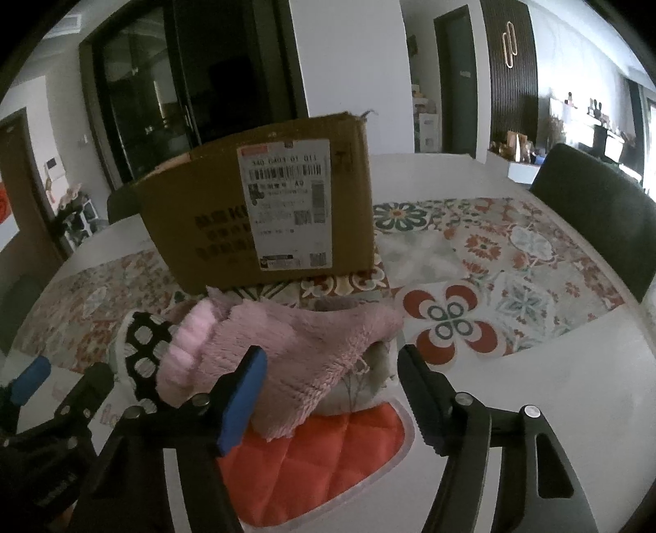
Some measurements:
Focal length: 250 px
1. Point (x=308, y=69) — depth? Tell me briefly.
Point (x=308, y=69) lies at roughly 38.9 inches from the camera.
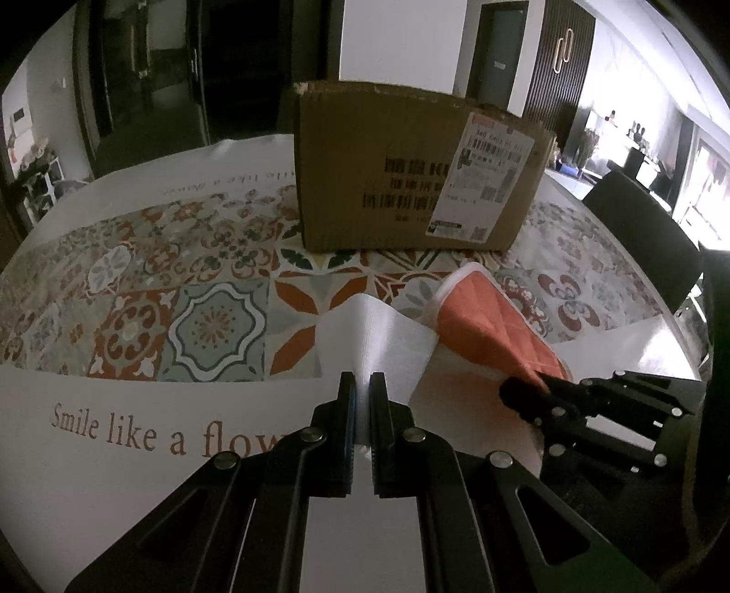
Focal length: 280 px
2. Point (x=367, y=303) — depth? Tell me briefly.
Point (x=367, y=303) lies at roughly 5.6 inches from the camera.
